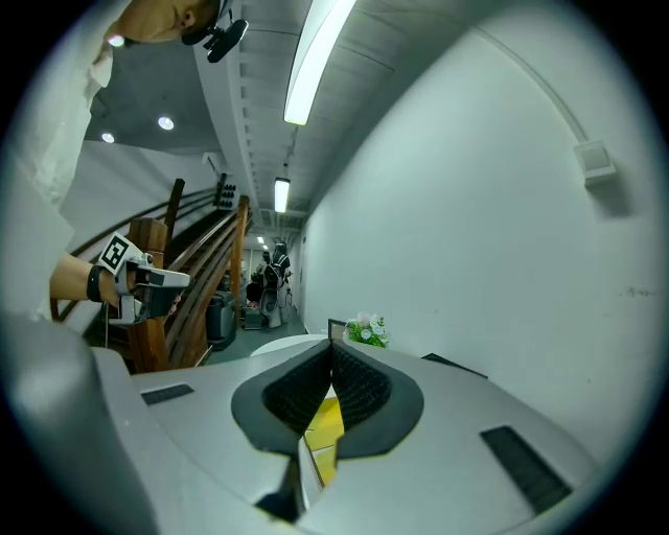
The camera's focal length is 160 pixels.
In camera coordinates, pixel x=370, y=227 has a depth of 3.2 ft.
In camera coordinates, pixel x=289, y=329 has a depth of 8.9 ft.
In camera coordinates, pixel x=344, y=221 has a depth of 4.6 ft.
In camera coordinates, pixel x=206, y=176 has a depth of 10.6 ft.
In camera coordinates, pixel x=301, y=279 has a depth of 10.7 ft.
